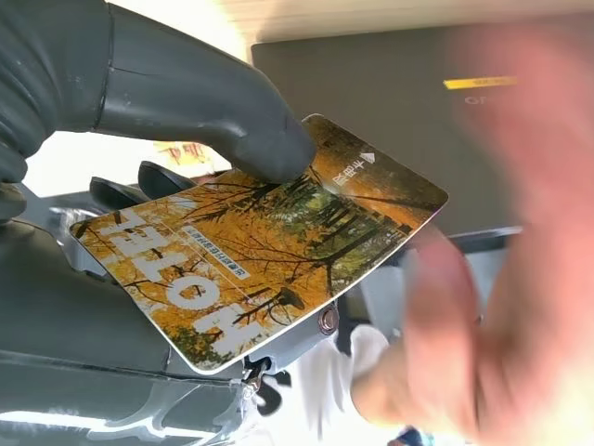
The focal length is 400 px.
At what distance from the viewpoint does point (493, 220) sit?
221 millimetres

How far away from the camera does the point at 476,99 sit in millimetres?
300

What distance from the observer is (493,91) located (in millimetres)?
307

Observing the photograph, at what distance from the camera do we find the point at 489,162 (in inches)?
9.94

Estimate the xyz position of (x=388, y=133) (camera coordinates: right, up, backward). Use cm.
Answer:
(6.4, 6.2, -27.9)

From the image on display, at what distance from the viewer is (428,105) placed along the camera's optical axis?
299 millimetres

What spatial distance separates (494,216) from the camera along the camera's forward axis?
22.2 cm

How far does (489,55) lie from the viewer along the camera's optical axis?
346mm

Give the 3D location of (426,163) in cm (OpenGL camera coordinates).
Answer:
(8.3, 3.8, -25.6)

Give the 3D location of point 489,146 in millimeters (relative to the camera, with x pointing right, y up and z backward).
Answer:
(127, 51, -263)

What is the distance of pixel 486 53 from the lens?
348mm

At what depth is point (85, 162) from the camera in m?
0.474
